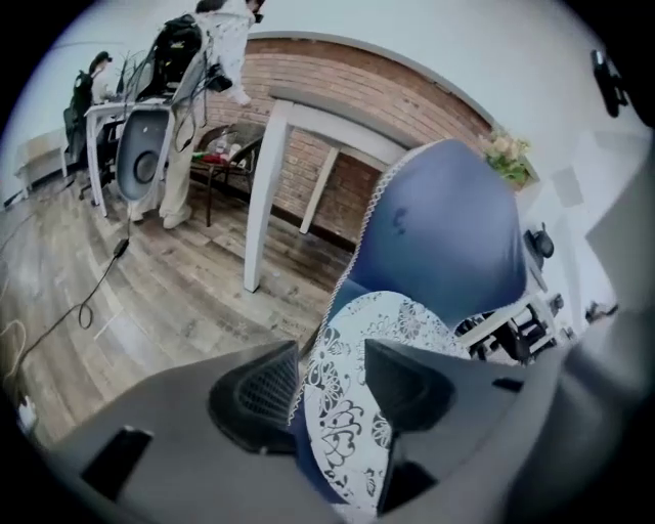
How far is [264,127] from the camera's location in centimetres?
94.0

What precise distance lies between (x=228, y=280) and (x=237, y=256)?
0.230 meters

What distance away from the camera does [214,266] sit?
3.016ft

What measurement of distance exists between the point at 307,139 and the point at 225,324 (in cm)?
134.3

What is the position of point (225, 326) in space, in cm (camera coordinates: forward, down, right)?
(72.1, 35.5, -58.2)

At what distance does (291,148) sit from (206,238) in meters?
0.974

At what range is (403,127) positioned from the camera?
758 millimetres

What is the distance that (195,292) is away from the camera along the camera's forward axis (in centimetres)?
75.0

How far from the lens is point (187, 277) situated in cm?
77.3

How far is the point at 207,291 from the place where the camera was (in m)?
0.792

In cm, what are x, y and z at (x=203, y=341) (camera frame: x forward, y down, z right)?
(61.2, 40.7, -66.1)

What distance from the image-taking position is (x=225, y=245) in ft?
3.523

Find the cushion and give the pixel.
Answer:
[346,384]

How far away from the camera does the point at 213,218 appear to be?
3.877ft

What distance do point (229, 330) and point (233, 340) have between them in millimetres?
63
